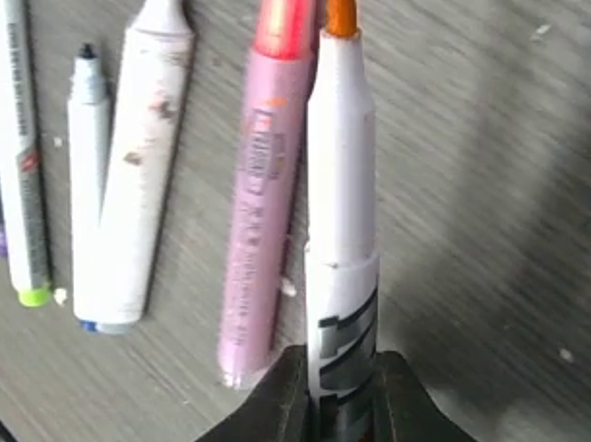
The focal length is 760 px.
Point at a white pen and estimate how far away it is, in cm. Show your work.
Position in the image: (340, 256)
Opposite edges: (307, 312), (376, 312)
Size in the image = 376 - 307 = 69 px
Physical size ≈ 1.0 cm
Depth = focal length · physical size / size in the image = 760 · 1.0 / 69 = 11.0 cm
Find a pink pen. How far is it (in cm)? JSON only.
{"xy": [276, 92], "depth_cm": 13.1}
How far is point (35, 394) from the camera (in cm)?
29.0
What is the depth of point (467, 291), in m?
0.133
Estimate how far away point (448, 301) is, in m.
0.136
